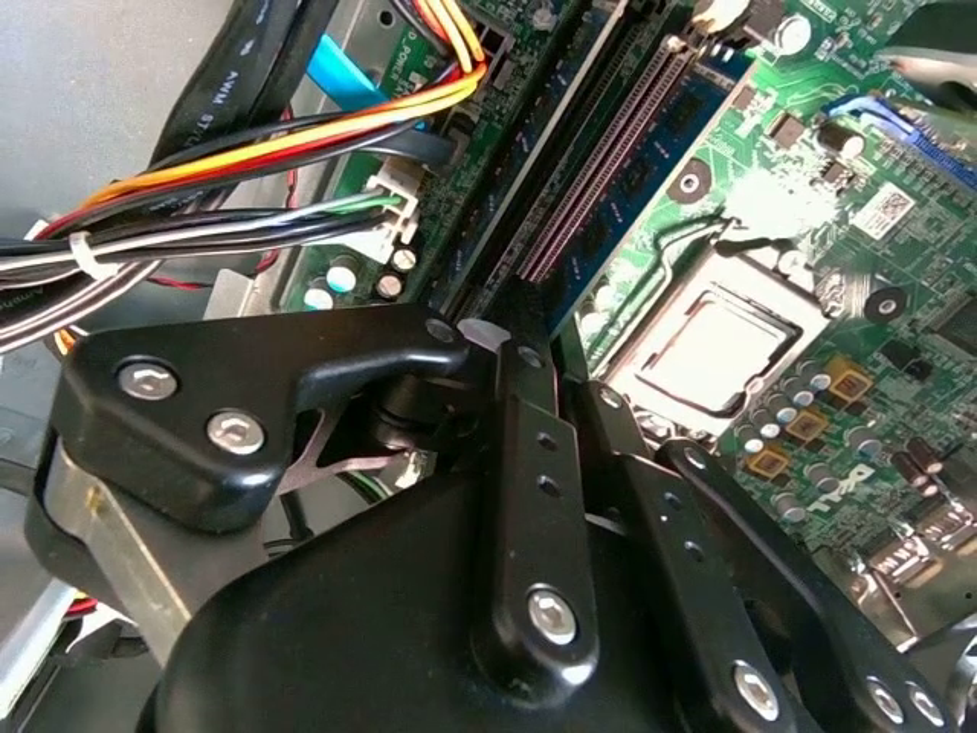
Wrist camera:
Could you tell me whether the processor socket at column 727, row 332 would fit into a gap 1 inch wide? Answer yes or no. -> no
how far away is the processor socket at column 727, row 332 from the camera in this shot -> 6.9 inches
